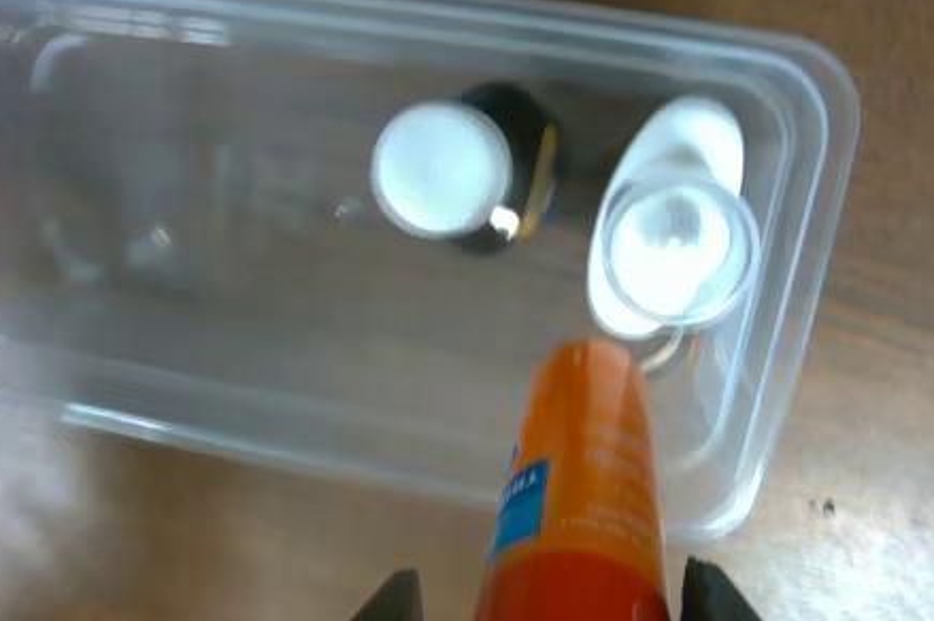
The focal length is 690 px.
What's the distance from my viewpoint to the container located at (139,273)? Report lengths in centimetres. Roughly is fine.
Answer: Approx. 31 cm
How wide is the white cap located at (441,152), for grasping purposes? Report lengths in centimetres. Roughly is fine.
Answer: Approx. 3 cm
